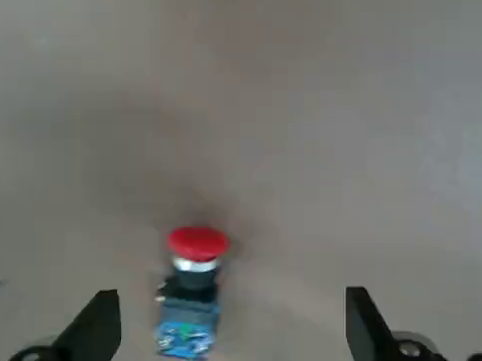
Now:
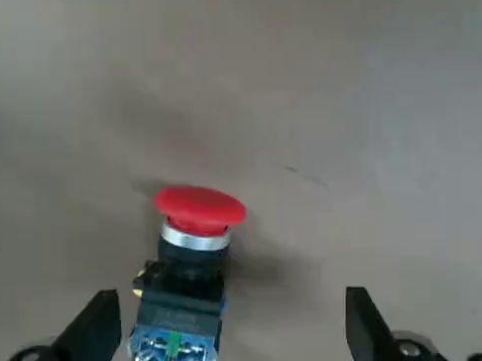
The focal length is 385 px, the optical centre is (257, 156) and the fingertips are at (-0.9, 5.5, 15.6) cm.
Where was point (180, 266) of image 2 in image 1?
[186, 281]
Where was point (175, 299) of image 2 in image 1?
[183, 302]
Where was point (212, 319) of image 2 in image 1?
[209, 315]
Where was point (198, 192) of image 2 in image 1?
[195, 233]
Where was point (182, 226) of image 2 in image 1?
[185, 256]
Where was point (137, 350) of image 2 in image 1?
[160, 336]
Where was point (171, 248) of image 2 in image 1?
[179, 270]
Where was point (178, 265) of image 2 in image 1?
[184, 281]
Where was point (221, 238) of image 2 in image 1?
[212, 262]
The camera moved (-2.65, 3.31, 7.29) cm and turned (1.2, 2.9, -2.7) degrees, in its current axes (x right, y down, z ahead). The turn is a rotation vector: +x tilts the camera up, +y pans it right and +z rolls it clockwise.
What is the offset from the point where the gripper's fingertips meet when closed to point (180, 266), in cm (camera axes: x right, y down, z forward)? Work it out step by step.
Match in image 1: (186, 281)
Lens distortion: small
With the camera's turn undone = (186, 281) rotated by (-1.2, -2.9, 2.7) degrees = (159, 287)
Disparity in x = 159 - 180 = -21 px
Pixels from centre = 159 - 257 = -98 px
Depth = (focal length * move right - pixels from centre * move ahead) / disparity = (385 * (-2.65) - (-98) * 7.29) / (-21) = (-1020.25 - (-714.42)) / (-21) = -305.83 / (-21) = 14.6 cm
Right of the camera = (x - centre x) * depth / focal length = (180 - 257) * 14.6 / 385 = -2.9 cm
Down from the camera = (y - centre y) * depth / focal length = (266 - 156) * 14.6 / 385 = 4.2 cm
From the fingertips = (right, down, depth) - fingertips = (-2.9, 4.2, 14.6) - (-0.9, 5.5, 15.6) = (-2.0, -1.3, -1.0) cm
Between the fingers? maybe
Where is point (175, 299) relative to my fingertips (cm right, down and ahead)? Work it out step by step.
Match in image 1: (183, 302)
Lens distortion: small
With the camera's turn undone = (183, 302) rotated by (-1.2, -2.9, 2.7) degrees = (155, 309)
Disparity in x = 155 - 175 = -20 px
Pixels from centre = 155 - 257 = -102 px
Depth = (focal length * move right - pixels from centre * move ahead) / disparity = (385 * (-2.65) - (-102) * 7.29) / (-20) = (-1020.25 - (-743.58)) / (-20) = -276.67 / (-20) = 13.8 cm
Right of the camera = (x - centre x) * depth / focal length = (175 - 257) * 13.8 / 385 = -2.9 cm
Down from the camera = (y - centre y) * depth / focal length = (299 - 156) * 13.8 / 385 = 5.1 cm
From the fingertips = (right, down, depth) - fingertips = (-2.9, 5.1, 13.8) - (-0.9, 5.5, 15.6) = (-2.0, -0.4, -1.8) cm
Between the fingers? maybe
